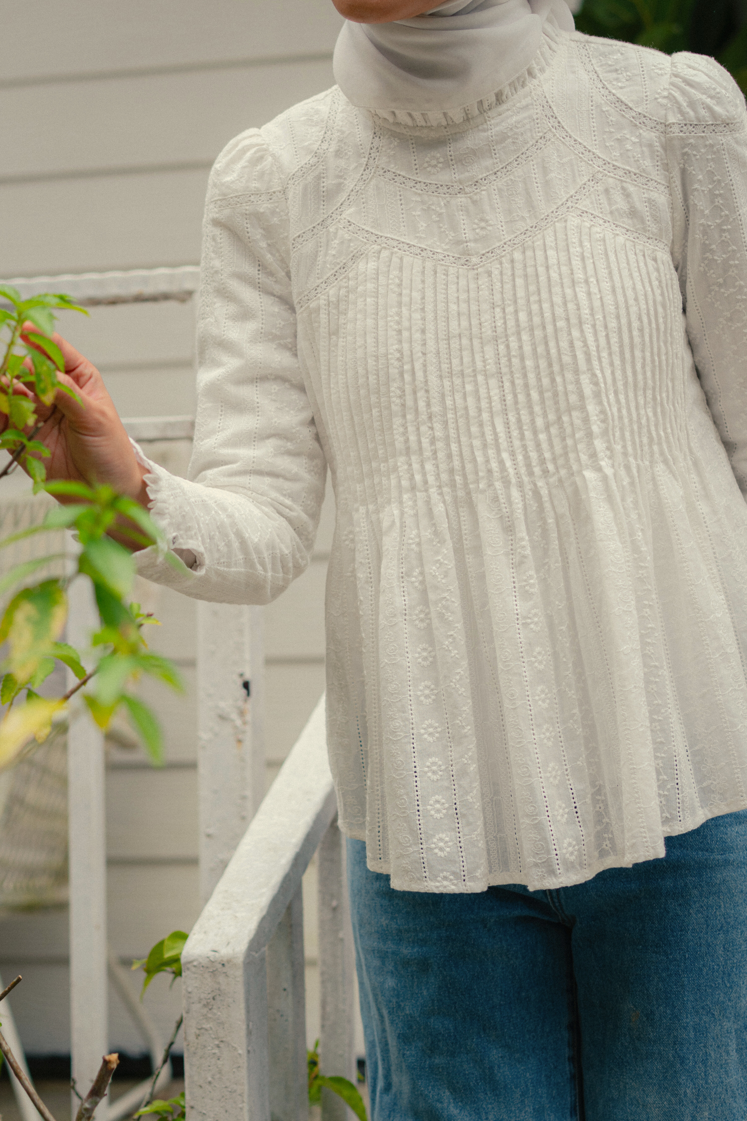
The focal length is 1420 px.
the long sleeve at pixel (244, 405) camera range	1063 mm
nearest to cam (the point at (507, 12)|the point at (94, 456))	The point at (94, 456)
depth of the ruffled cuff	914 mm
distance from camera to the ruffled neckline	1031 mm
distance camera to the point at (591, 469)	990 mm
